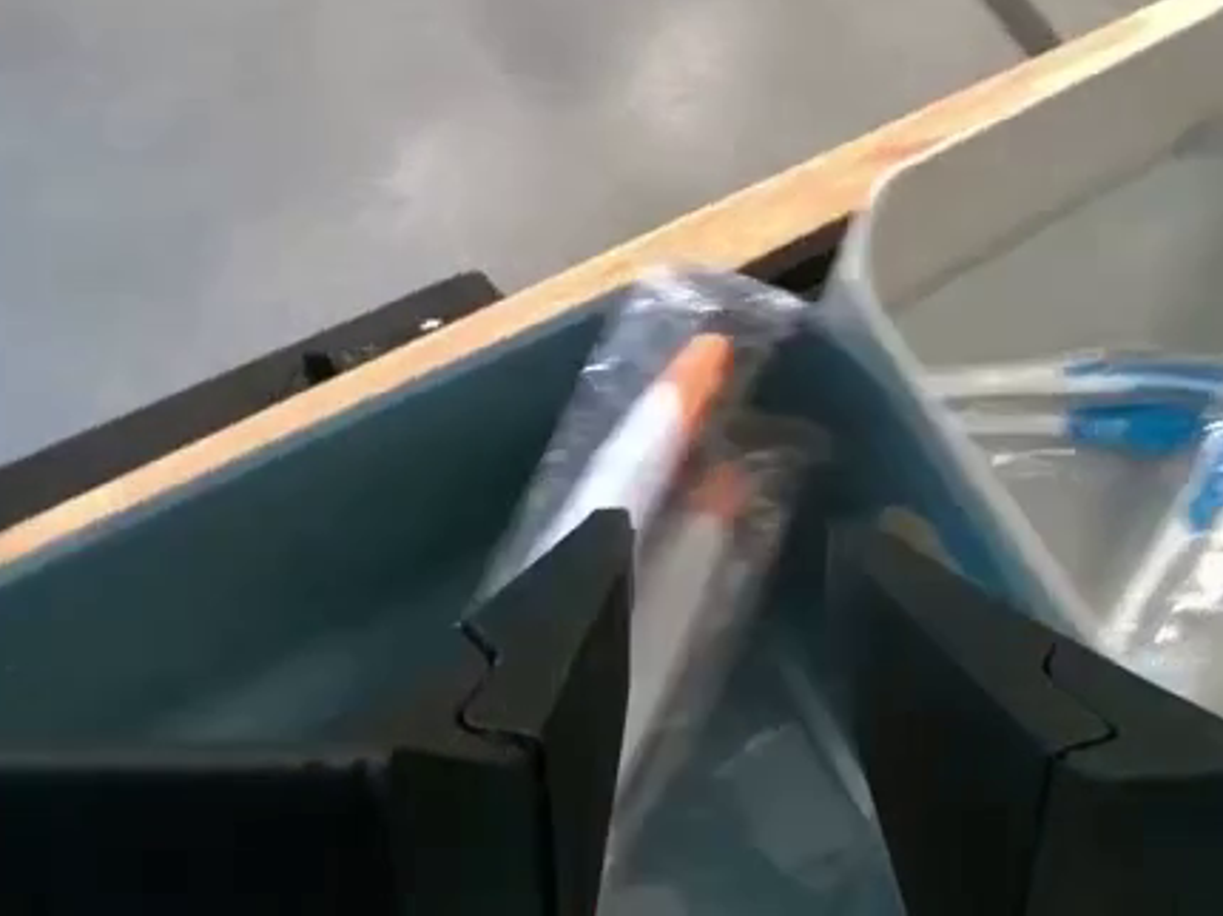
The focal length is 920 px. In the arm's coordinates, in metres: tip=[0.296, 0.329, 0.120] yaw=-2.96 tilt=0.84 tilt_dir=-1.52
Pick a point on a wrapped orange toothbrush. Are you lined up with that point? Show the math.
Wrapped orange toothbrush: pixel (658, 473)
Going straight down, the gripper lands at: (669, 660)
Offset right in the picture: about -0.005 m
Offset up in the picture: about 0.023 m
Picture right, in the arm's axes = (cos(yaw), sin(yaw)) = (cos(-2.96), sin(-2.96)) = (-0.984, -0.181)
Picture up, in the arm's axes = (-sin(yaw), cos(yaw)) = (0.181, -0.984)
Move = offset right * picture right + offset up * picture up = -0.005 * (-0.984, -0.181) + 0.023 * (0.181, -0.984) = (0.009, -0.022) m
New position = tip + move = (0.296, 0.329) + (0.009, -0.022) = (0.305, 0.307) m
Length of the move = sqrt(0.009^2 + (-0.022)^2) = 0.024 m
Lined up (within 0.02 m)? 0.024 >= 0.02, so no
